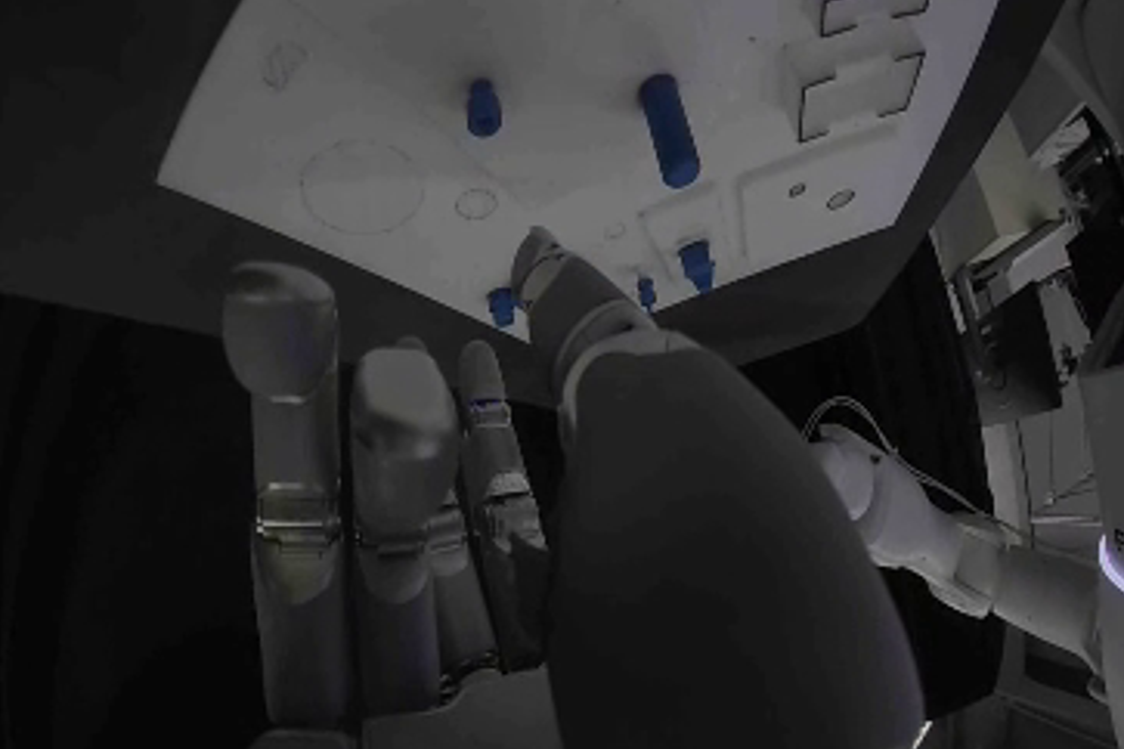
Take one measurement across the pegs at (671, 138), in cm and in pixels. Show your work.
Actual size ≈ 4.1 cm
Opposite edges: (652, 75), (686, 188)
Apparent size = sqrt((686 - 652)^2 + (188 - 75)^2) = 118 px
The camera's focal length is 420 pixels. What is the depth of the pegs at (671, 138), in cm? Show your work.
Distance = focal length * actual size / apparent size = 420 * 4.1 / 118 = 14.6 cm
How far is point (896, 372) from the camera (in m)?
1.202
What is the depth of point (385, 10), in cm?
9.4
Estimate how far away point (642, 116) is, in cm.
16.4
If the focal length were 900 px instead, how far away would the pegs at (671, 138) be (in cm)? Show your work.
Distance = focal length * actual size / apparent size = 900 * 4.1 / 118 = 31.3 cm
